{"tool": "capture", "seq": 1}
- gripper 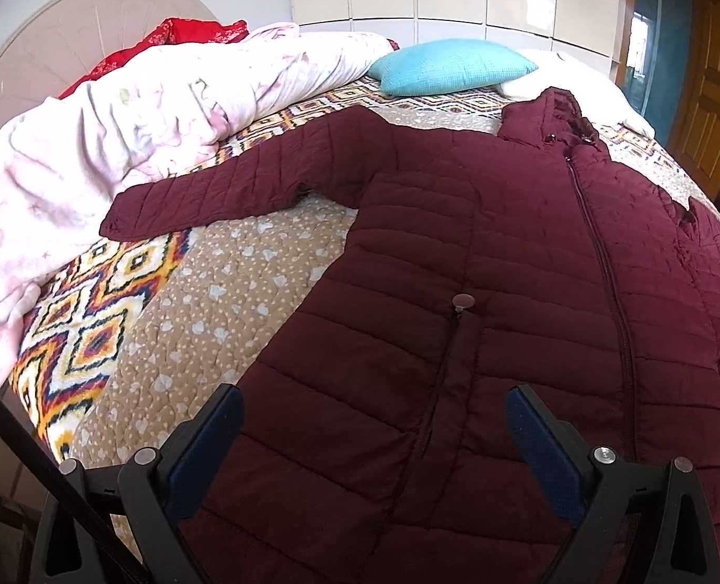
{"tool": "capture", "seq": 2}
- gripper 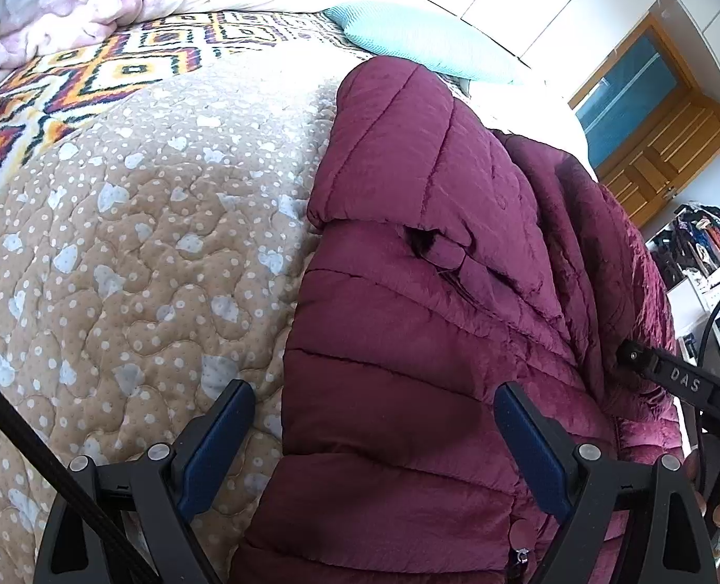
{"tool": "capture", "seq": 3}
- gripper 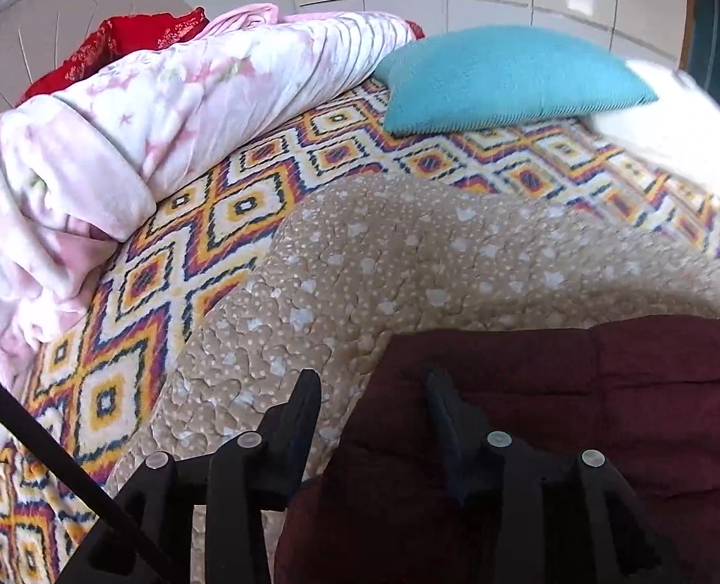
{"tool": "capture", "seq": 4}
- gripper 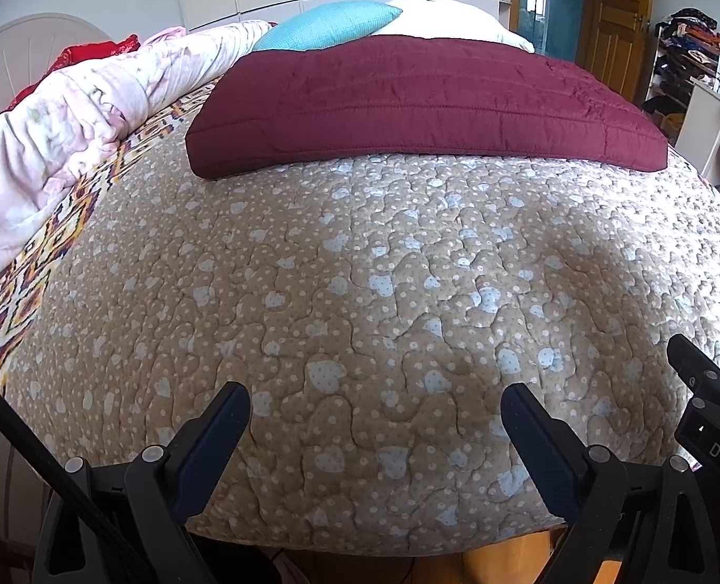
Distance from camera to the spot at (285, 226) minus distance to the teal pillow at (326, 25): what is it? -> -42.8 centimeters.
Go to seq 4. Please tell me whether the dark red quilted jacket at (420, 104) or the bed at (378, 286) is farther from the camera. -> The dark red quilted jacket.
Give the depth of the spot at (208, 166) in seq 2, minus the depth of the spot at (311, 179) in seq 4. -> -11.5 centimeters.
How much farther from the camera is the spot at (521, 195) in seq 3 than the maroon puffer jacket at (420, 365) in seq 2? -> 20.5 centimeters.
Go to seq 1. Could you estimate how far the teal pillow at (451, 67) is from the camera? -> 64.7 centimeters.
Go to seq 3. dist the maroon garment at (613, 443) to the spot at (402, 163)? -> 37.8 centimeters.
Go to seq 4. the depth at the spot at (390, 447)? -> 12.6 centimeters.
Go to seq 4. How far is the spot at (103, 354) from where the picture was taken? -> 16.6 centimeters.
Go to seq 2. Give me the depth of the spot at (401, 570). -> 7.2 centimeters.
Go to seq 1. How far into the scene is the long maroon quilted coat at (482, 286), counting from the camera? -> 24.0 centimeters.
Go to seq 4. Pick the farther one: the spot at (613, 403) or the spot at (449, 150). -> The spot at (449, 150).
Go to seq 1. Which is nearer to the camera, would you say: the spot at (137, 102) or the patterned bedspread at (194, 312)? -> The patterned bedspread at (194, 312).
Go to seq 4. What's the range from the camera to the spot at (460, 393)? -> 13.6 centimeters.
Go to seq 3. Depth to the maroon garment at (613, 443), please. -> 11.4 centimeters.
